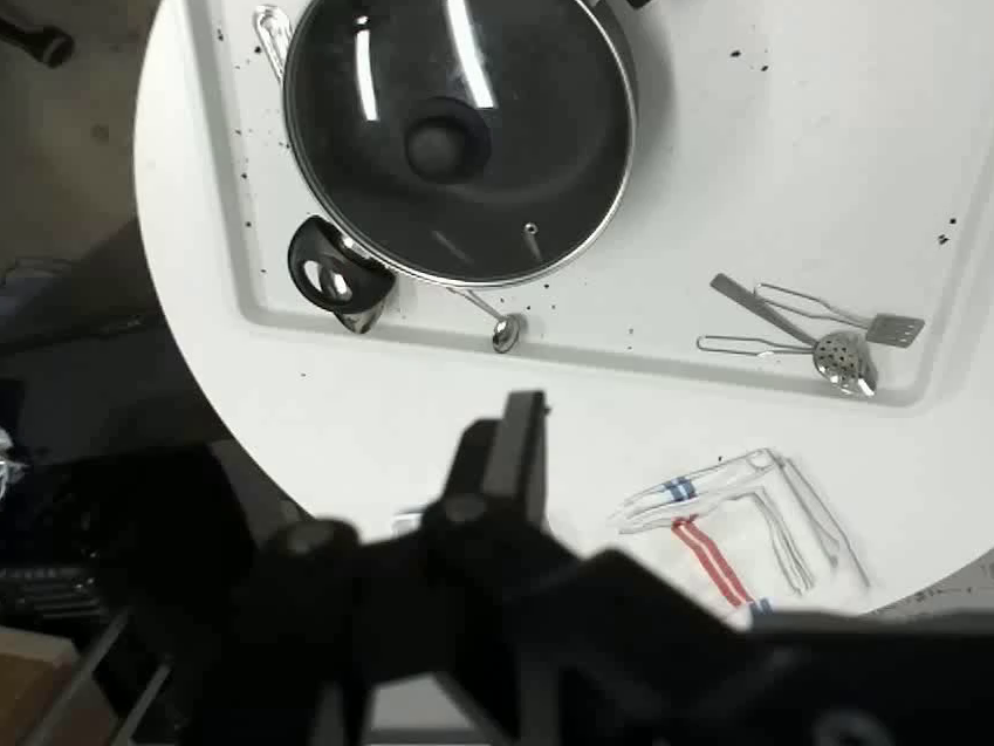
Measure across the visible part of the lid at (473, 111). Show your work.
Physical size: about 25.3 cm
Opposite edges: (283, 97), (632, 124)
Size in the image = sqrt((632 - 283)^2 + (124 - 97)^2) = 350 px
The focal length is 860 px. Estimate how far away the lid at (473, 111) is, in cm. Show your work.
Distance = focal length * physical size / size in the image = 860 * 25.3 / 350 = 62.2 cm
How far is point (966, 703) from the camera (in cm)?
8.6
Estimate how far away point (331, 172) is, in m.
0.65
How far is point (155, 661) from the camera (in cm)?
159.1
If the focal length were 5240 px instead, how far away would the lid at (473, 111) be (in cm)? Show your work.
Distance = focal length * physical size / size in the image = 5240 * 25.3 / 350 = 378.8 cm
